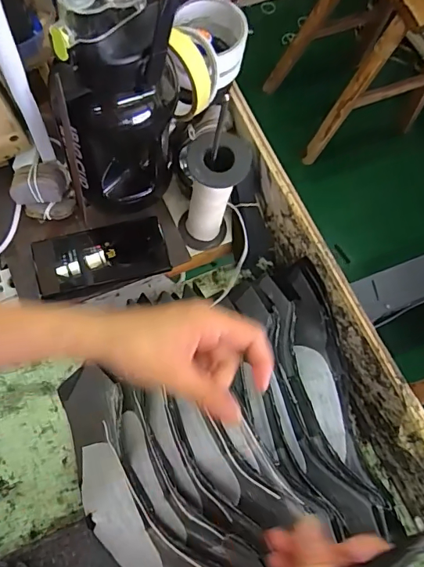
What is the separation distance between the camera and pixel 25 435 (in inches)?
18.02

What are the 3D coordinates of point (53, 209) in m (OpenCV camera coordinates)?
(-0.190, -0.085, 0.505)

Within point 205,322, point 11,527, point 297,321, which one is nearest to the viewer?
point 205,322

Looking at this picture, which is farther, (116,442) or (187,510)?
(116,442)

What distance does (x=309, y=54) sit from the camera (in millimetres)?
1682

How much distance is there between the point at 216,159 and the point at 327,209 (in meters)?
1.262

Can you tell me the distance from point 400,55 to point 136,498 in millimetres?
2024

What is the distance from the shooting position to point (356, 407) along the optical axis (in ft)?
1.717

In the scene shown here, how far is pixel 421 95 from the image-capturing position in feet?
5.282

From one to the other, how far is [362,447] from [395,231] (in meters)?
1.290

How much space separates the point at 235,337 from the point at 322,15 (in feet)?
4.757

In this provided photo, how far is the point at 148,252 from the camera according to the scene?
0.634m

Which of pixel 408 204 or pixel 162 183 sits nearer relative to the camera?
pixel 162 183

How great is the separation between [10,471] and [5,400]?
0.079 m

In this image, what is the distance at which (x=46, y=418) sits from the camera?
0.468m

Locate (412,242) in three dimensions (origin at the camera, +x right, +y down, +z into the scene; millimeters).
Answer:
(692, -129, 1660)

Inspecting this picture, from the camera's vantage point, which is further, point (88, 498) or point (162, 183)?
point (162, 183)

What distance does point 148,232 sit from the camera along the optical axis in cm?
60.9

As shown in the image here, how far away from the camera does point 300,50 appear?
156.6cm

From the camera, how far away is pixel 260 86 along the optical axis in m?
1.700

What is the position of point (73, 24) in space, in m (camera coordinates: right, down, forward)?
(-0.108, -0.194, 0.342)

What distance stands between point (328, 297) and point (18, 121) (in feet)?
1.312

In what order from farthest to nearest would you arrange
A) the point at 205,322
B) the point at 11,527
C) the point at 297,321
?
the point at 297,321 → the point at 11,527 → the point at 205,322
